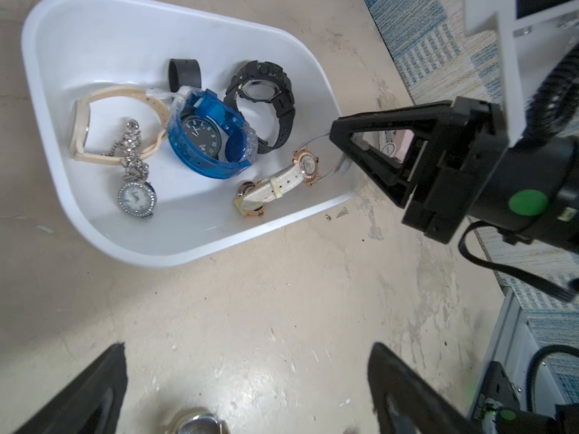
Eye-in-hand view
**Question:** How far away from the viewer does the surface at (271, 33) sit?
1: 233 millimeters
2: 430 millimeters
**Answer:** 1: 233 millimeters

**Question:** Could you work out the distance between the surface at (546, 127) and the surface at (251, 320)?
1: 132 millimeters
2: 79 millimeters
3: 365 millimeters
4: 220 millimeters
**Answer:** 4: 220 millimeters

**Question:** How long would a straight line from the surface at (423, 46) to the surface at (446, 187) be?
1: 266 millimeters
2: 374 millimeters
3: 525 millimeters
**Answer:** 3: 525 millimeters

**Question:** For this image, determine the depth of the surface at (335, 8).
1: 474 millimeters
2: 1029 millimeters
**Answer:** 1: 474 millimeters

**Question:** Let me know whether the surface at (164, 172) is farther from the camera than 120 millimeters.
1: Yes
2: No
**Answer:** 1: Yes

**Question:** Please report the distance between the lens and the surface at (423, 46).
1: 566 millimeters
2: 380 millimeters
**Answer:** 1: 566 millimeters

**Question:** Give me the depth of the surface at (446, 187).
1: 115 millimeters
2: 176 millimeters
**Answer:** 2: 176 millimeters

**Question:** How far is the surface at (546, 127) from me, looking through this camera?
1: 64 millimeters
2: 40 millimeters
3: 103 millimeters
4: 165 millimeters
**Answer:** 4: 165 millimeters

